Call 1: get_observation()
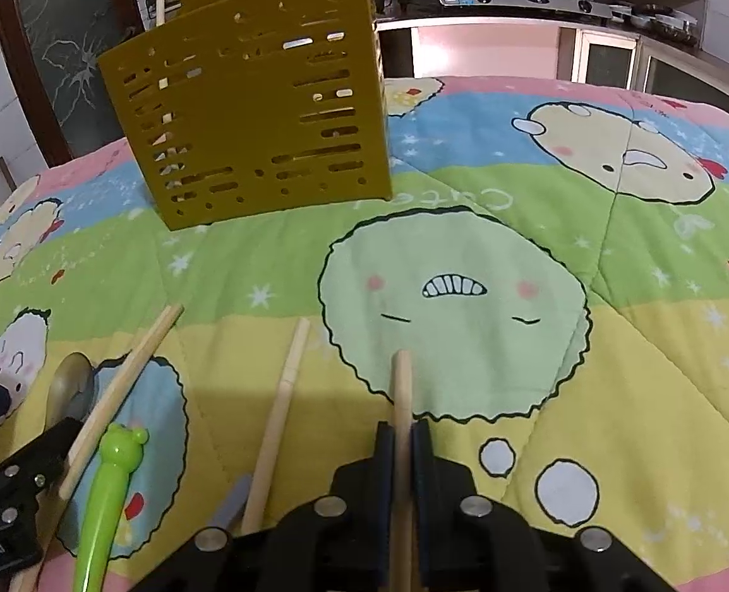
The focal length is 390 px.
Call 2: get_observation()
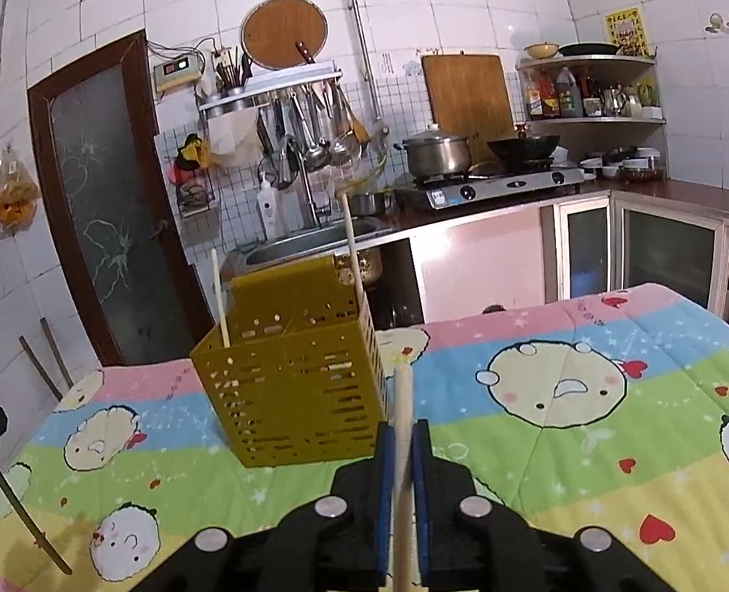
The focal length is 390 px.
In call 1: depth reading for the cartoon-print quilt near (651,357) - 119 mm
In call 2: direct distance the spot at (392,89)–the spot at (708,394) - 1682 mm
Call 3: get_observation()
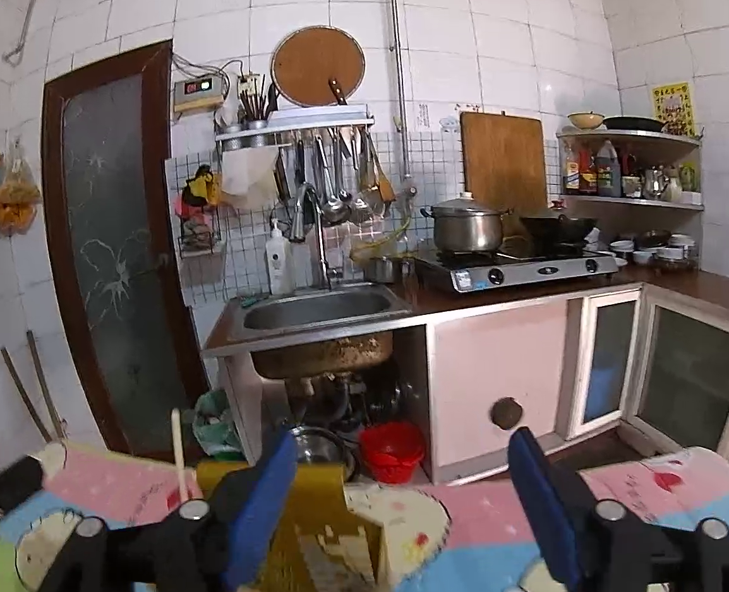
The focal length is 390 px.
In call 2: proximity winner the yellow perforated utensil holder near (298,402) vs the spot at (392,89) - The yellow perforated utensil holder near (298,402)
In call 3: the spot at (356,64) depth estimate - 1377 mm
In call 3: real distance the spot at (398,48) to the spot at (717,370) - 1724 mm
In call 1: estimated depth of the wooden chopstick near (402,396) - 127 mm
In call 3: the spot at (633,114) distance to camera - 1599 mm
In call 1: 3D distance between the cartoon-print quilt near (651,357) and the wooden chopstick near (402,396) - 99 mm
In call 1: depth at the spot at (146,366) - 157 mm
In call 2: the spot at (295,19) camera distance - 1359 mm
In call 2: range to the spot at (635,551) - 158 mm
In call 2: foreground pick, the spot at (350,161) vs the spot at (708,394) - The spot at (708,394)
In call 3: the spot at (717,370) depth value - 886 mm
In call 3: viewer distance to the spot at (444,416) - 1197 mm
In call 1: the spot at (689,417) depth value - 98 mm
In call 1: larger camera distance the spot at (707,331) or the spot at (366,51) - The spot at (366,51)
